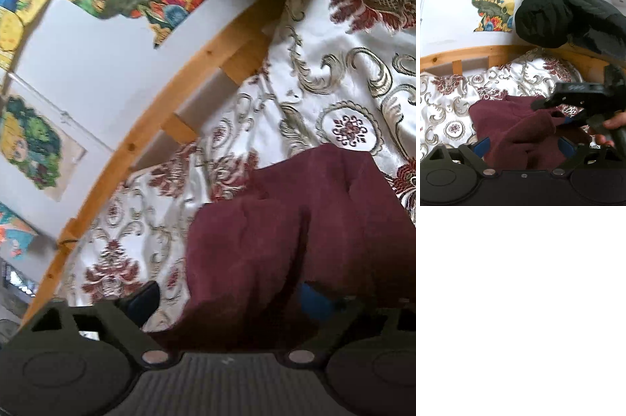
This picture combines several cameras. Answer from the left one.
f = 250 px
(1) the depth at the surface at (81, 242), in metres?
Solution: About 0.618 metres.
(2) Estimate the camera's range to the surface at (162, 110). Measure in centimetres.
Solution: About 53.2 centimetres.
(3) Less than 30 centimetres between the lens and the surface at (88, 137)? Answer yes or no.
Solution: No.
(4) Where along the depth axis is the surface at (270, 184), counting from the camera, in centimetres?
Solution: About 25.2 centimetres.
